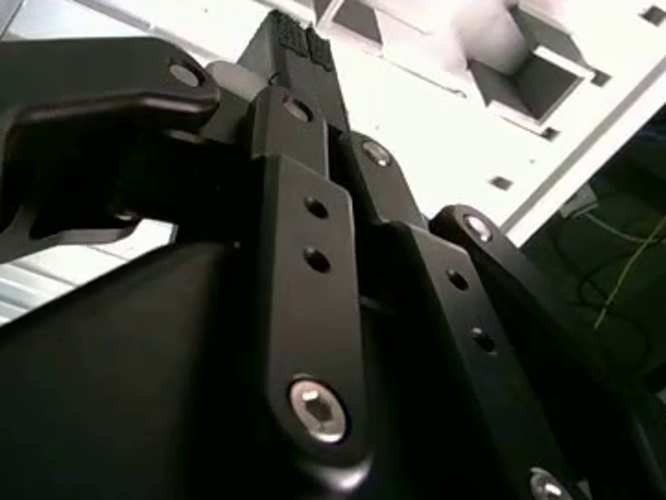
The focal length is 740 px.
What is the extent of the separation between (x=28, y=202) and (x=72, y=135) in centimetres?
1.2

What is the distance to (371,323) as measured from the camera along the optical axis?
0.10 metres

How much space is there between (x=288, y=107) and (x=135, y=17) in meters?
0.26

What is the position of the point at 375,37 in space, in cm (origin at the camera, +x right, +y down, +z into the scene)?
(1.9, -9.7, 33.4)

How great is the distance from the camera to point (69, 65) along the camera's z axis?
0.10 m

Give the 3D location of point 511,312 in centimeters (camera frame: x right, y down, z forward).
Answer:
(2.8, 1.0, 12.4)

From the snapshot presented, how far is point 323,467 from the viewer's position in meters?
0.07

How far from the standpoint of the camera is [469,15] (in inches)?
14.40

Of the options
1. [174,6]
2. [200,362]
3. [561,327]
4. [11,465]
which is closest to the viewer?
[11,465]

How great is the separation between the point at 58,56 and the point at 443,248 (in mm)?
64

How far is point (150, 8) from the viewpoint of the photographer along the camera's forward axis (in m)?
0.35

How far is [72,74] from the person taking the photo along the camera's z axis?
3.86 inches

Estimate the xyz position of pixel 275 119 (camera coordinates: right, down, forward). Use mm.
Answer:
(-10, -22, 121)

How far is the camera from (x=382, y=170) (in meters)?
0.14

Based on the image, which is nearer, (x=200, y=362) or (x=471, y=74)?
(x=200, y=362)

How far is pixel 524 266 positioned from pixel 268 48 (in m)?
0.07

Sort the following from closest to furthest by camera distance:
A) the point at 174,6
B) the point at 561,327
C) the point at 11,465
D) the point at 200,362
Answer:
the point at 11,465 → the point at 200,362 → the point at 561,327 → the point at 174,6

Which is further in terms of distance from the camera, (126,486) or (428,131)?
(428,131)

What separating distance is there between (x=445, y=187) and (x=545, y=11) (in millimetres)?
119

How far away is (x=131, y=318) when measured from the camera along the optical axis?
7.7 centimetres

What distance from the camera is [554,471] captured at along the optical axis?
85 millimetres

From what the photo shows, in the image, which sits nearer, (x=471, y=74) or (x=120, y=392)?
(x=120, y=392)

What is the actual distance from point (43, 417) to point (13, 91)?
0.05 metres
